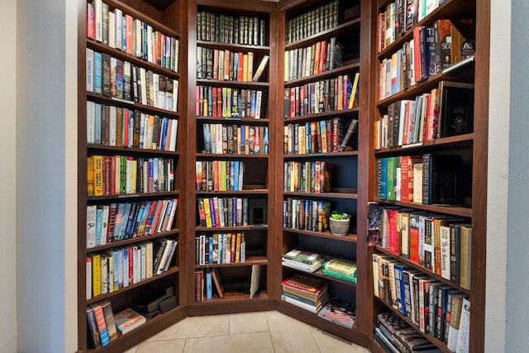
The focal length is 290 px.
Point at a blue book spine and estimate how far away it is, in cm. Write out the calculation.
Location: (97, 73)
Edge pixels: (96, 51), (97, 93)
Span in the image = √((97 - 96)² + (93 - 51)²) = 42 px
Physical span ≈ 24.3 cm
Distance = focal length · physical span / span in the image = 290 · 24.3 / 42 = 167.8 cm
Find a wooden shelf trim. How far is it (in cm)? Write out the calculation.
Location: (431, 144)
Edge pixels: (374, 152), (473, 139)
Span in the image = √((473 - 374)² + (152 - 139)²) = 100 px
Physical span ≈ 46.0 cm
Distance = focal length · physical span / span in the image = 290 · 46.0 / 100 = 133.4 cm
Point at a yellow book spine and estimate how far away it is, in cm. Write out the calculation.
Location: (97, 175)
Edge pixels: (97, 155), (98, 195)
Span in the image = √((98 - 97)² + (195 - 155)²) = 40 px
Physical span ≈ 22.9 cm
Distance = focal length · physical span / span in the image = 290 · 22.9 / 40 = 166.0 cm
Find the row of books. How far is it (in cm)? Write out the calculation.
Location: (129, 82)
Edge pixels: (86, 66), (177, 98)
Span in the image = √((177 - 86)² + (98 - 66)²) = 96 px
Physical span ≈ 61.3 cm
Distance = focal length · physical span / span in the image = 290 · 61.3 / 96 = 185.2 cm
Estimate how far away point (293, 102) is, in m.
2.202
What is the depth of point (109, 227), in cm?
175.7
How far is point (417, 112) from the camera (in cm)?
149.2
